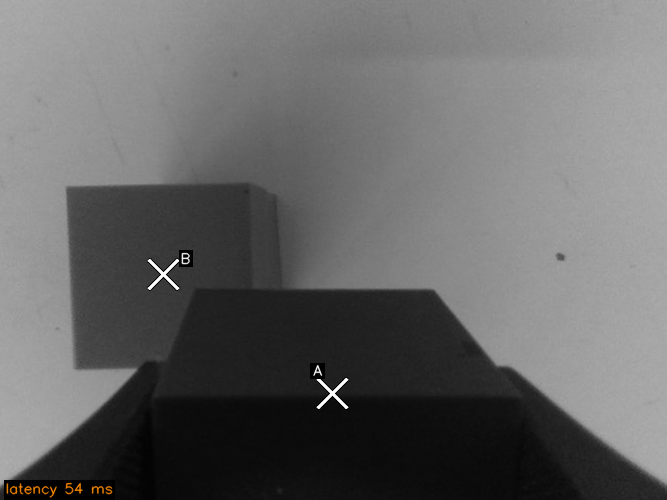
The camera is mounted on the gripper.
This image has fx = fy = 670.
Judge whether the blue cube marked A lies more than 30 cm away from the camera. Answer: No
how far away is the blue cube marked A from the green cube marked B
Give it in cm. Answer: 8.7 cm
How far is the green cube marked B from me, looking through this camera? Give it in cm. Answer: 18.3 cm
